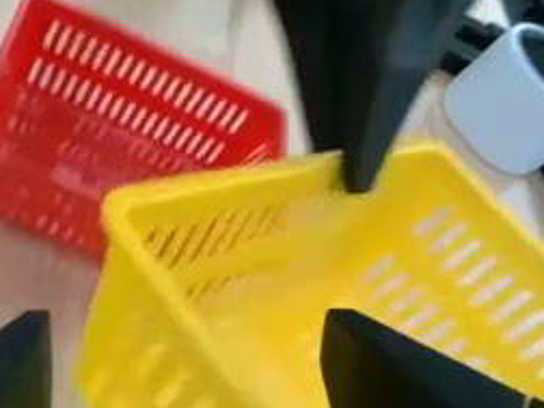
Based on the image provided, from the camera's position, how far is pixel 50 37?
13.54 inches

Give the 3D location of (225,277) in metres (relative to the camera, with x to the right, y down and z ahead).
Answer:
(-0.013, 0.020, 0.189)

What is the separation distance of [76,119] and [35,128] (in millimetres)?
26

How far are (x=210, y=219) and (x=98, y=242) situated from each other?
0.542 ft

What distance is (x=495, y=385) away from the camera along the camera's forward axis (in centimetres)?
8.5

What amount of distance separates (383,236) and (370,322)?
0.441 ft

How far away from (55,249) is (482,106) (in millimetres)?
376

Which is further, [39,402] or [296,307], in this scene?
[296,307]

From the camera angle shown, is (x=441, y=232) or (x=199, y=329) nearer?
(x=199, y=329)

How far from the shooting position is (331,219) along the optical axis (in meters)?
0.214

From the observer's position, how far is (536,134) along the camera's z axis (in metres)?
0.568

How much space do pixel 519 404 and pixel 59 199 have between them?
240 millimetres

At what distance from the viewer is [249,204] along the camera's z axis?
0.569 ft

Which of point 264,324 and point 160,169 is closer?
point 264,324

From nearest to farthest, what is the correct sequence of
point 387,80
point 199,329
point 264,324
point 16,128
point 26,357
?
point 26,357 → point 199,329 → point 387,80 → point 264,324 → point 16,128

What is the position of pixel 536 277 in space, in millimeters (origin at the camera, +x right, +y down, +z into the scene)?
(72, 21, 216)

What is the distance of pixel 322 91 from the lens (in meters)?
0.195

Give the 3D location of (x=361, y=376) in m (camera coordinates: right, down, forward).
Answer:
(0.011, 0.023, 0.096)

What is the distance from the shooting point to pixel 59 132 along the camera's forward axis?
35.9 centimetres

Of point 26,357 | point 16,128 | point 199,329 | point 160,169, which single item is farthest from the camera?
point 160,169

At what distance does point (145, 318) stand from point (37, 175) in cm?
16.2

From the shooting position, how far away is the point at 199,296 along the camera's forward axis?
0.608 feet

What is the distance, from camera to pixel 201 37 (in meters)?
0.480
